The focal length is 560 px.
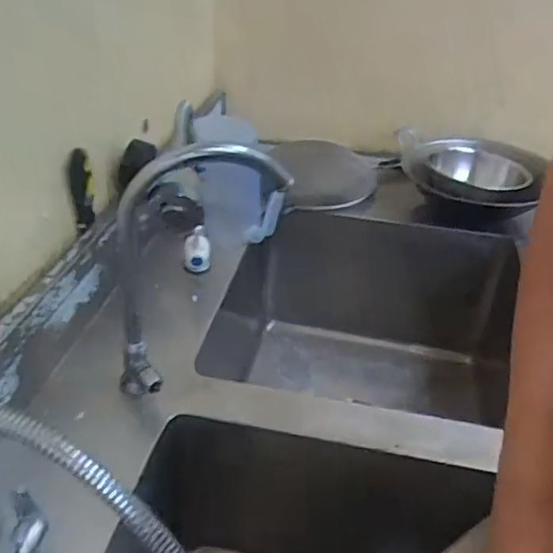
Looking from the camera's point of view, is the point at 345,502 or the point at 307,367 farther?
the point at 307,367

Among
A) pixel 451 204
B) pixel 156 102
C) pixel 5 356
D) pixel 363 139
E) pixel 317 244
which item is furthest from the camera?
pixel 363 139

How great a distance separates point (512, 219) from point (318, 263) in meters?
0.364

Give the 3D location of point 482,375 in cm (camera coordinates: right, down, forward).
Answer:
(40.0, 19.1, 108.3)

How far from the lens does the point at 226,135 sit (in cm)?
90.8

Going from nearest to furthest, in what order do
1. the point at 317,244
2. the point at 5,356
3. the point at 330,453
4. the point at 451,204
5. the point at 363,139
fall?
the point at 5,356 → the point at 330,453 → the point at 451,204 → the point at 317,244 → the point at 363,139

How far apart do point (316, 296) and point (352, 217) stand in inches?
8.05

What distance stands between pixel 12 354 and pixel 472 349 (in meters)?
0.879

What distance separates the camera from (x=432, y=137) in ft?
3.615

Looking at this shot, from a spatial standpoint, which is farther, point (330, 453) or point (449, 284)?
point (449, 284)

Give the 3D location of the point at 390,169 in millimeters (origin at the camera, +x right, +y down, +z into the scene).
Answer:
(239, -224, 1167)

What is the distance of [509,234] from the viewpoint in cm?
98.9

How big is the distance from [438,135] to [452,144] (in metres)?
0.041

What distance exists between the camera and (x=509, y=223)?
970 mm

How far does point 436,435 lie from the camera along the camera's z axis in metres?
0.633

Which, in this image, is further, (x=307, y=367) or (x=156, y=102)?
(x=307, y=367)

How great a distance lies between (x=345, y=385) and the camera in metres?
1.107

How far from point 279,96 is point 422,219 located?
1.140ft

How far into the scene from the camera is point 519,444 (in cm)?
38.2

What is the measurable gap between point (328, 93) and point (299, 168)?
171mm

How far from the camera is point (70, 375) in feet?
2.307

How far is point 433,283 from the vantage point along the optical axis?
109.6 centimetres

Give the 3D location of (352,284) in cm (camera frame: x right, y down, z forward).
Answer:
(15.4, 1.5, 113.7)
